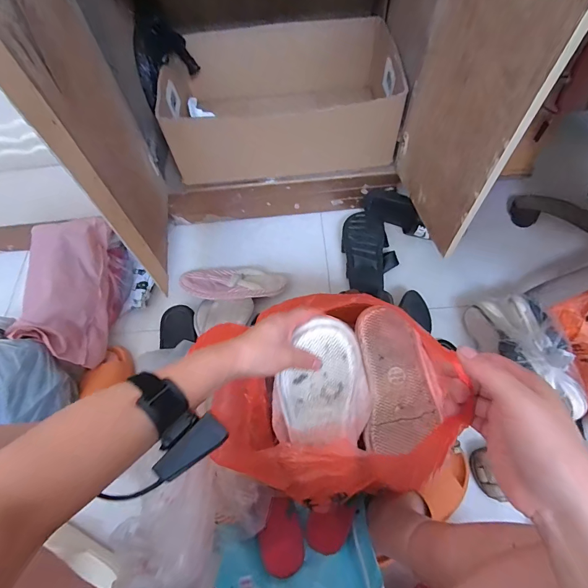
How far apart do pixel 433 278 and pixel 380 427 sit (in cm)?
67.3

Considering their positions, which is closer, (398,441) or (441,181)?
(398,441)

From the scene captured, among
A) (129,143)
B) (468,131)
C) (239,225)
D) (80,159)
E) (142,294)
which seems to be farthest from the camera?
(239,225)

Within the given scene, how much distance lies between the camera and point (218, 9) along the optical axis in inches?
34.14

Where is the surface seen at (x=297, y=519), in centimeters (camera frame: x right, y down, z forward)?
(0.6, 38.3, 59.4)

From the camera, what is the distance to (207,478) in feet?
1.424

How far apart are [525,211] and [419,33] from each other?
18.56 inches

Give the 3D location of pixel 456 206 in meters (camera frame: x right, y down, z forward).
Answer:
(0.287, -0.155, 0.618)

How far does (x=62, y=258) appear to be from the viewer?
707 millimetres

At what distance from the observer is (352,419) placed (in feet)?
1.560

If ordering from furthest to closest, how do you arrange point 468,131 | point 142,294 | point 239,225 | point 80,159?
point 239,225 → point 142,294 → point 468,131 → point 80,159

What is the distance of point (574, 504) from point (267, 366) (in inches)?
10.73

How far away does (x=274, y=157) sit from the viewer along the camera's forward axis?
81.8 cm

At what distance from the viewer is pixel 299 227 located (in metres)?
0.920

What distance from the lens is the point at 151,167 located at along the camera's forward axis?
737 mm

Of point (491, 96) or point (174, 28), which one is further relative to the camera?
point (174, 28)

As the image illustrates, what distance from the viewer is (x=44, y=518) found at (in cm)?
25.1

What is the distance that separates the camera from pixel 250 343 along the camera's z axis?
1.258ft

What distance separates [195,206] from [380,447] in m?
0.721

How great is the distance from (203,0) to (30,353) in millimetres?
873

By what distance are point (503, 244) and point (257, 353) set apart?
875mm

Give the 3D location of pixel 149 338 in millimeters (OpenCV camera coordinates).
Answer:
(-350, 109, 848)

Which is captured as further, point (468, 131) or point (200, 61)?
point (200, 61)
